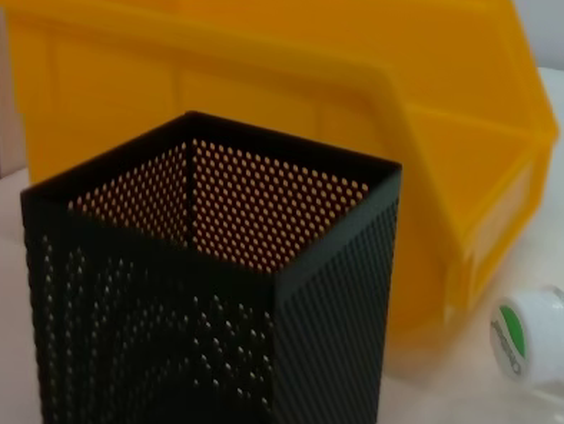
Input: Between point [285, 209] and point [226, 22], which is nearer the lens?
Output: Point [285, 209] is closer.
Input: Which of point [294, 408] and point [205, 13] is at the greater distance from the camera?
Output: Point [205, 13] is further away.
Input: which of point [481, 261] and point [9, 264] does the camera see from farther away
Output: Point [9, 264] is further.
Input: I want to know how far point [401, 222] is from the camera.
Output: About 29.6 cm from the camera.
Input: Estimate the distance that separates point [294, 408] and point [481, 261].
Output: ~14.9 cm
